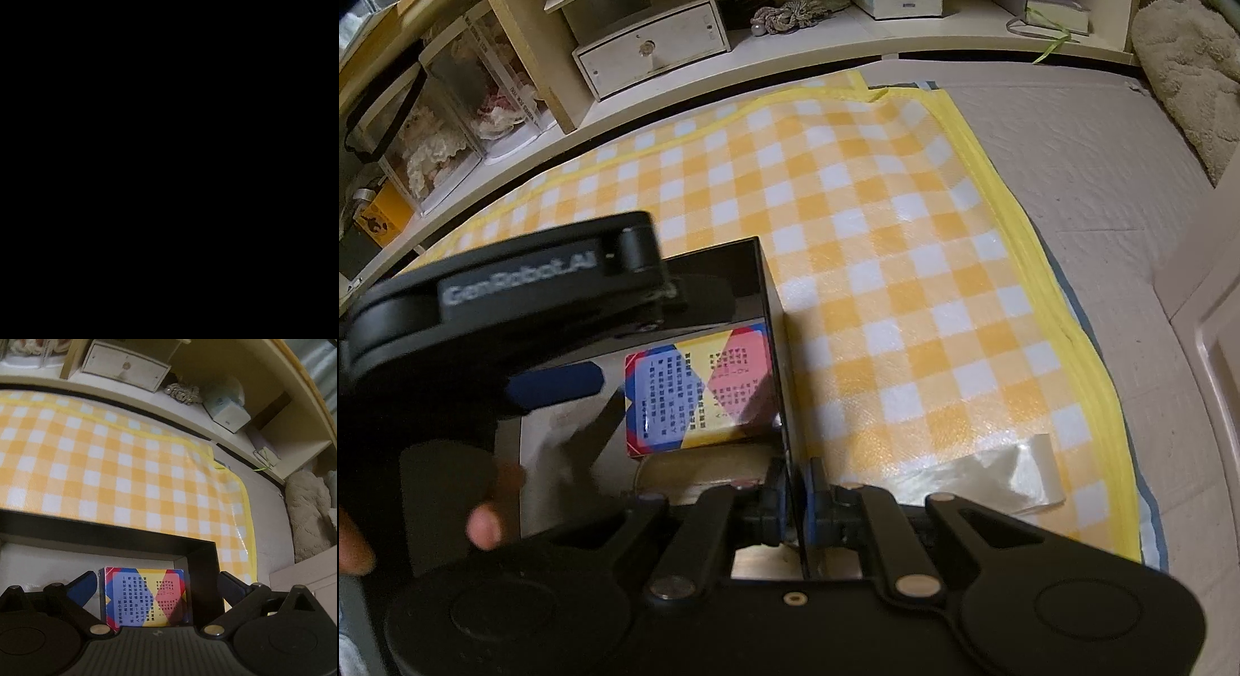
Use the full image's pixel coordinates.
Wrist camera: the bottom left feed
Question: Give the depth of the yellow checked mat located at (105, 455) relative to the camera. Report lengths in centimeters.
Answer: Maybe 22.7cm.

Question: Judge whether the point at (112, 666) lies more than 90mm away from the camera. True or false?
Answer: false

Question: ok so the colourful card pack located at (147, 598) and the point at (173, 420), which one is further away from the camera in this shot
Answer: The point at (173, 420) is farther.

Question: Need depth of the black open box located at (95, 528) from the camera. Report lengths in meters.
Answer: I'd estimate 0.126m.

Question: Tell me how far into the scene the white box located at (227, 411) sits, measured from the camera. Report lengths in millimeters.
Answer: Around 449mm.

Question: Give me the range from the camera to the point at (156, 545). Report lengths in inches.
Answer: It's 6.7in away.

